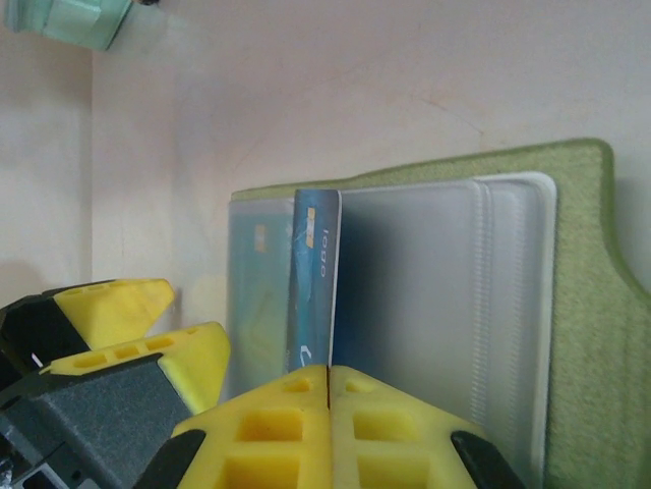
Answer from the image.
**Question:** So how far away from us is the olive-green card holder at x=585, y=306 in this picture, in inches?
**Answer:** Roughly 2.9 in

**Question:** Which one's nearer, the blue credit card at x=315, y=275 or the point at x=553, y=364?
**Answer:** The point at x=553, y=364

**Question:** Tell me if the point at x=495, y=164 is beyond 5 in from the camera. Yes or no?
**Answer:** No

